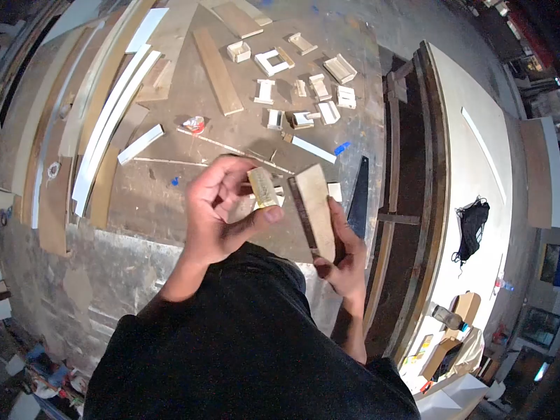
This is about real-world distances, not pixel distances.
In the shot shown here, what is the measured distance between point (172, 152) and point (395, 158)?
4.654 ft

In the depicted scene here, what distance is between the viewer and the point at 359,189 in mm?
711

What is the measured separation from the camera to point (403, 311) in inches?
38.19

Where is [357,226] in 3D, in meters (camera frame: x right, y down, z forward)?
(0.265, 0.056, 0.710)

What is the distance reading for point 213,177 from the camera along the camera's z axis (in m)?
0.212

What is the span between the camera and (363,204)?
28.19 inches

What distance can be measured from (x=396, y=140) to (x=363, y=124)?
85.6 centimetres

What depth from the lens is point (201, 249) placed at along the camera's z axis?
217 mm

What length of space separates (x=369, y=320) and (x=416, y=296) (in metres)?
0.584

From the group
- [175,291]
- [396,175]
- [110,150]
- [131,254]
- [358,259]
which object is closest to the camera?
[175,291]

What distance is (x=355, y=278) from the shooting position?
293 mm

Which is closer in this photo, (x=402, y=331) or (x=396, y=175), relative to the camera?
(x=402, y=331)

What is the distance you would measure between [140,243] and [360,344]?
1.379m

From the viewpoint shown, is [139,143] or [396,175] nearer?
[139,143]

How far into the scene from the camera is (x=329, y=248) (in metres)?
0.295

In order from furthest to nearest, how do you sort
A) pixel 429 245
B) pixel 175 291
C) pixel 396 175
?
pixel 396 175 > pixel 429 245 > pixel 175 291

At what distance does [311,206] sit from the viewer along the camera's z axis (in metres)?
0.269

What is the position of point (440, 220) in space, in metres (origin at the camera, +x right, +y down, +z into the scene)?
(0.780, 0.051, 0.836)

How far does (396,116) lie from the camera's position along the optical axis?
1318 mm

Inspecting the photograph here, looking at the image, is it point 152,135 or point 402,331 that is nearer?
point 152,135

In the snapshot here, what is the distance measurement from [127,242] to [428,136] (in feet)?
6.520

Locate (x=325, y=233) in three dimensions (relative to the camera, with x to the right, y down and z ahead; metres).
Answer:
(0.063, 0.031, 0.291)

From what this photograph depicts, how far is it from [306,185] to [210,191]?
4.57 inches
